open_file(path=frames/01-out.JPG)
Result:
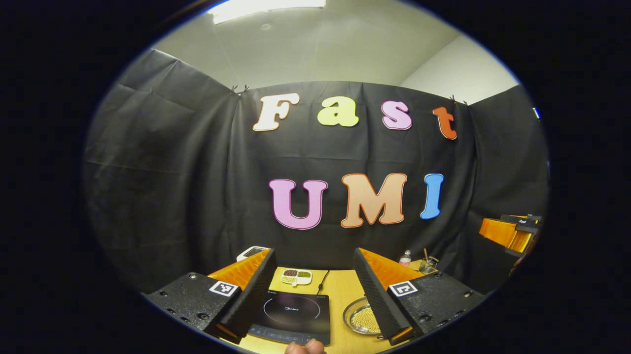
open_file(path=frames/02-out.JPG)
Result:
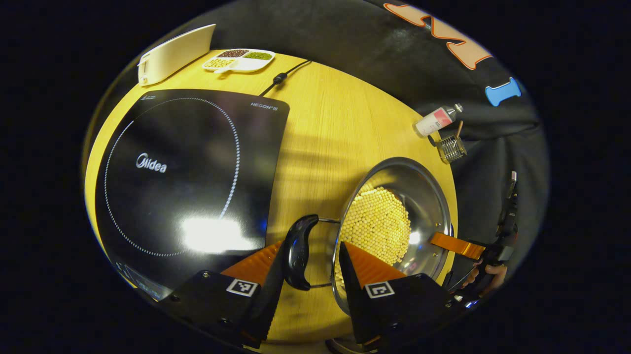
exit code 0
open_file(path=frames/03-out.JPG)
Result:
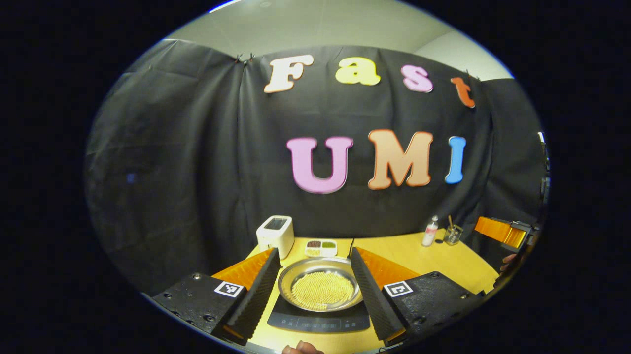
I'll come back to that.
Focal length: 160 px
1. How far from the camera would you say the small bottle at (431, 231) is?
56.3 centimetres
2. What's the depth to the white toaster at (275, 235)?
57.3 centimetres
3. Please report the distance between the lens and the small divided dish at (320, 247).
68.8 centimetres
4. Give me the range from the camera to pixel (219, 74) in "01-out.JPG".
102.6 centimetres
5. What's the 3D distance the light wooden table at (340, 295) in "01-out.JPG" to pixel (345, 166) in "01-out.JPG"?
69.7 centimetres
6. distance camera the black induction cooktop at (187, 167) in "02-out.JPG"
11.4 centimetres
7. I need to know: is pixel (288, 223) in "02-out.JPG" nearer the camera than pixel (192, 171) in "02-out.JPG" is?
No
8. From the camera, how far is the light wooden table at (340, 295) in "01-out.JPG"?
50.5 centimetres
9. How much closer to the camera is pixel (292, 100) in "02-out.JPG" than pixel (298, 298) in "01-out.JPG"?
19.2 centimetres
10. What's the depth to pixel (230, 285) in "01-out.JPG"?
6.5 centimetres
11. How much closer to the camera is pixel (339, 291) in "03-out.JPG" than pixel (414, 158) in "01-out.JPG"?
35.4 centimetres
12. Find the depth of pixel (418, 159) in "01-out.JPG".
70.7 centimetres
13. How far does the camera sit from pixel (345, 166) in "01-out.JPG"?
75.1 centimetres
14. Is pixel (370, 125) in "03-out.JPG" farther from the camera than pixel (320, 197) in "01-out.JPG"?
No
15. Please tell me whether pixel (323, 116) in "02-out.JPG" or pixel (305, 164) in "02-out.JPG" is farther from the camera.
Pixel (323, 116) in "02-out.JPG"
